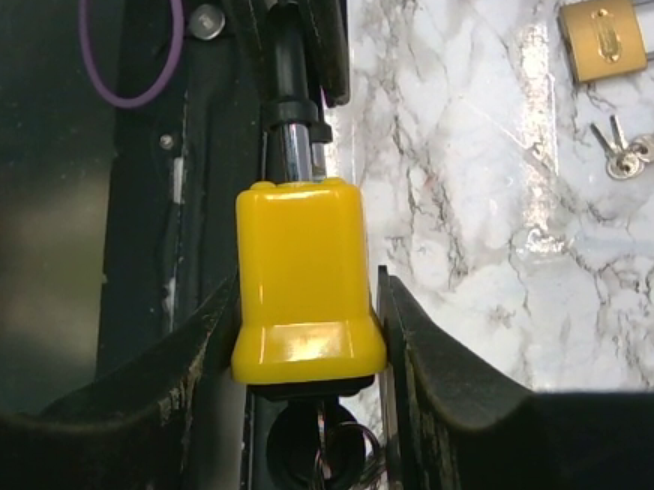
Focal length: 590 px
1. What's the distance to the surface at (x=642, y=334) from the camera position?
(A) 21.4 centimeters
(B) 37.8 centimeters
B
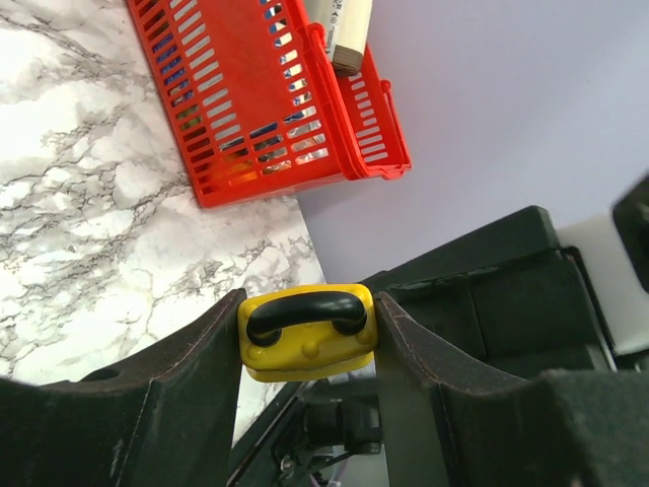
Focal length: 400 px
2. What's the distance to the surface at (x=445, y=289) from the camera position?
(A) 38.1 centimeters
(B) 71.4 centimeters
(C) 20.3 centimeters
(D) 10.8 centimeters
C
